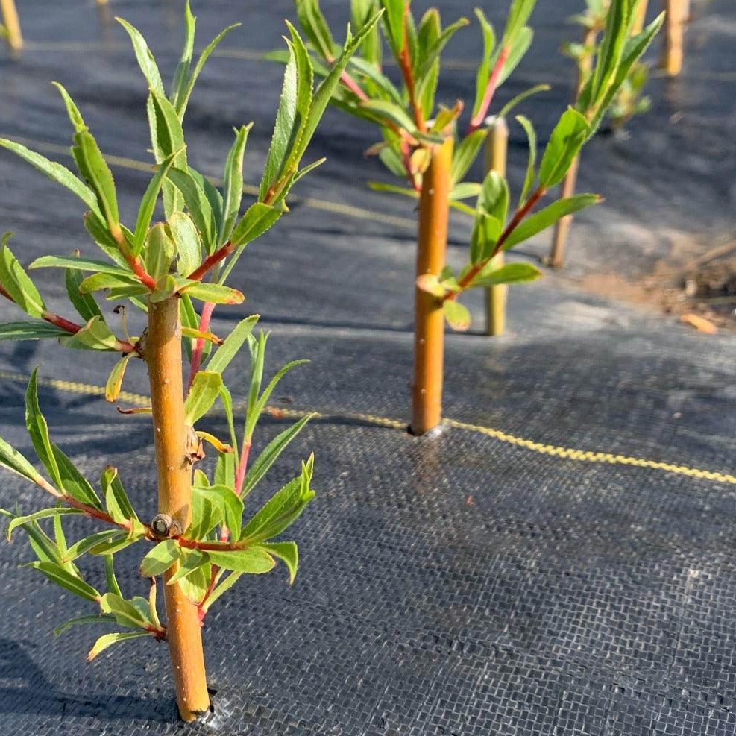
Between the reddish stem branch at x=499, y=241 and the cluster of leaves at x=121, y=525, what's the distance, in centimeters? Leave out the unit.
29.3

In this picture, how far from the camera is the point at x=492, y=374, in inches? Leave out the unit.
41.1

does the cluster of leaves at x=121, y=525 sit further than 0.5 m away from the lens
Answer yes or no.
Yes.

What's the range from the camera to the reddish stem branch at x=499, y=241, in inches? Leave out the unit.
32.4

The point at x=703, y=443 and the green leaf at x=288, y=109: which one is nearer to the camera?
green leaf at x=288, y=109

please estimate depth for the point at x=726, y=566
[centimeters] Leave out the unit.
79.1

